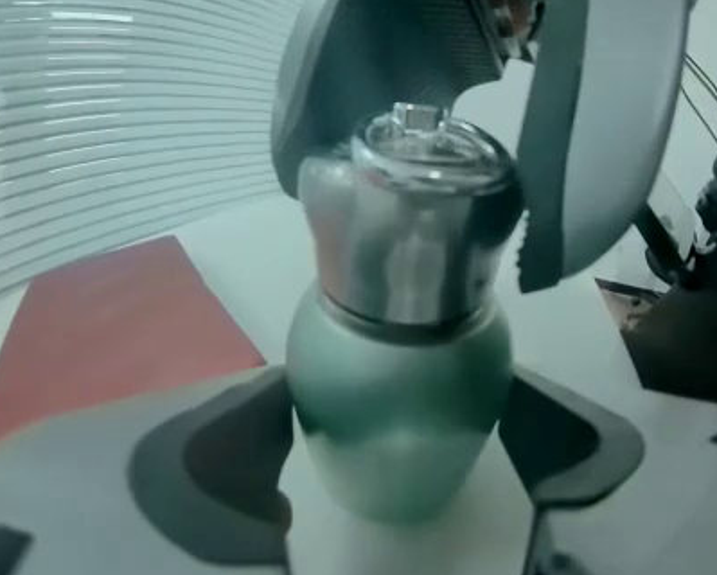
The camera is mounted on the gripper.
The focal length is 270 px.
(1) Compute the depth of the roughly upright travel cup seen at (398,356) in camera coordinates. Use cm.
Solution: 5.7 centimetres.
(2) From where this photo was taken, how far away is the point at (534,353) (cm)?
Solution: Maybe 18.0 centimetres.
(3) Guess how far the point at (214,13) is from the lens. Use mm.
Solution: Roughly 299 millimetres.
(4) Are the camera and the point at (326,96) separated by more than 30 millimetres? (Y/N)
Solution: Y
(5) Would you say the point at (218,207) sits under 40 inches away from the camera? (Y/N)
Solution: Y
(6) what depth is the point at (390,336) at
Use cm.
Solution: Depth: 5.7 centimetres.
